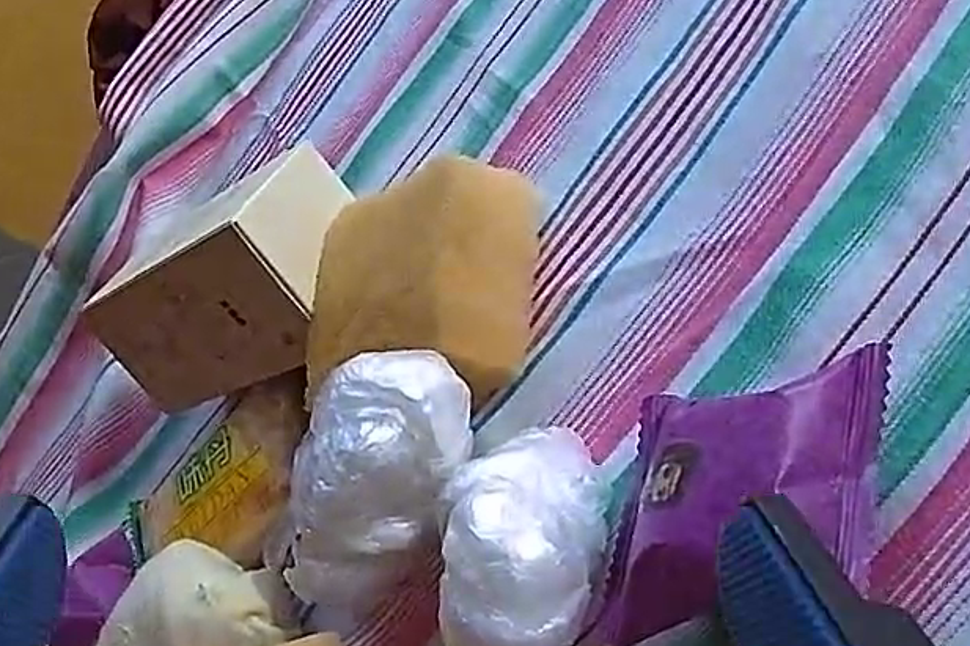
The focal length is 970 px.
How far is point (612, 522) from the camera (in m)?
0.21
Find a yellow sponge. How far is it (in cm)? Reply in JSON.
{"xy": [431, 260], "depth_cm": 25.3}
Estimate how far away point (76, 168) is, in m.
0.99
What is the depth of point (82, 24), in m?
0.92
